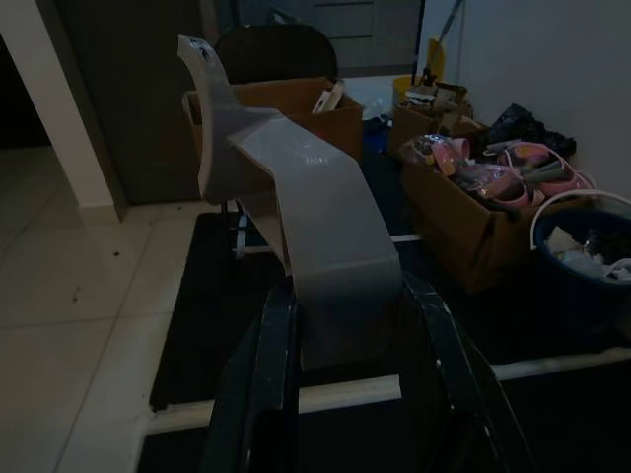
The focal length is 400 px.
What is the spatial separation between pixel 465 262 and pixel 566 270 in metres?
0.270

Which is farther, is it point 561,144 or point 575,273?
point 561,144

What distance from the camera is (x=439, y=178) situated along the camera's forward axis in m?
1.147

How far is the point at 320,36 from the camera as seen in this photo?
118.2cm

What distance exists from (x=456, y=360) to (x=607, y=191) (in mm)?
1253

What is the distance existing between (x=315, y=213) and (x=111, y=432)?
992mm

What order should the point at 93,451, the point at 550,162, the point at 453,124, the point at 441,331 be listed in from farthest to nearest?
the point at 453,124 > the point at 550,162 > the point at 93,451 > the point at 441,331

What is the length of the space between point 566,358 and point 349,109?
2.585 feet

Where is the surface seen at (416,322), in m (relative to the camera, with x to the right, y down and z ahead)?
(0.020, 0.018, 0.084)

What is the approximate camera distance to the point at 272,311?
8.0cm

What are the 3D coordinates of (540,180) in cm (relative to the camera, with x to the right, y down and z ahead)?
(57.5, -14.3, 104.9)

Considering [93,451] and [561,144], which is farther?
[561,144]

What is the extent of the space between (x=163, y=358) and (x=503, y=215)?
3.004 ft

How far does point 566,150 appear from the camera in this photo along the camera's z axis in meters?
1.164

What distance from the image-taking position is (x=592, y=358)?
0.951 m

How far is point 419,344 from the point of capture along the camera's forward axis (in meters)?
0.081

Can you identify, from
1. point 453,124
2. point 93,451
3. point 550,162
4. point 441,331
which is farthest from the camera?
point 453,124

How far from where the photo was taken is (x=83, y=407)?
91.5cm

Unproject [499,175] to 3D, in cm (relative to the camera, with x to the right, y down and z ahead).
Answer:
(47.4, -15.8, 106.8)

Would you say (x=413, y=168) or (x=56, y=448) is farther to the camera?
(x=413, y=168)

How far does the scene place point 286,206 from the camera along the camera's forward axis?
4.09 inches

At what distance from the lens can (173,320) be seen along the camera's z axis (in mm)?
1104

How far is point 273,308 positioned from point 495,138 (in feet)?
4.351
